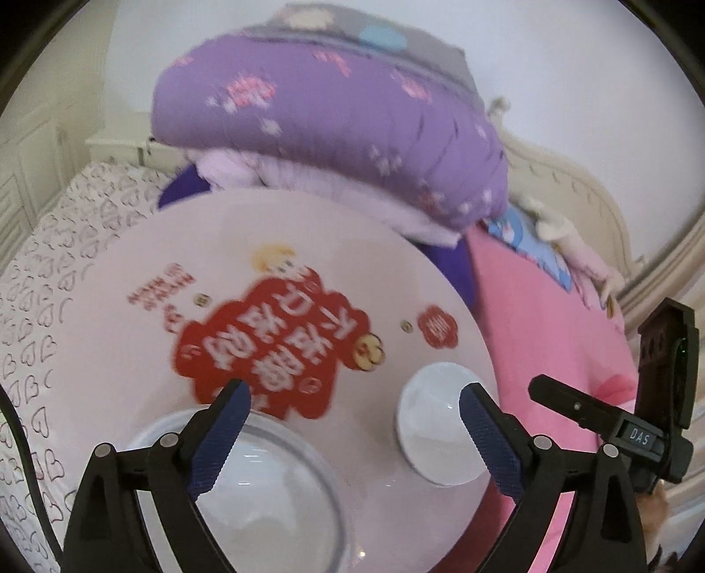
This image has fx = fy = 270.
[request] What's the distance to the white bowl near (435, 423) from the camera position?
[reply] 25.1 cm.
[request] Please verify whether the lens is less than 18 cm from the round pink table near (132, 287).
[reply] No.
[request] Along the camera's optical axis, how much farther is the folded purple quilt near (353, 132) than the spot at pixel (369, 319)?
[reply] 18.2 cm.
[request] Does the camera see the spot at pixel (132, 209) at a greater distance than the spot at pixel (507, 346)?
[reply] Yes.
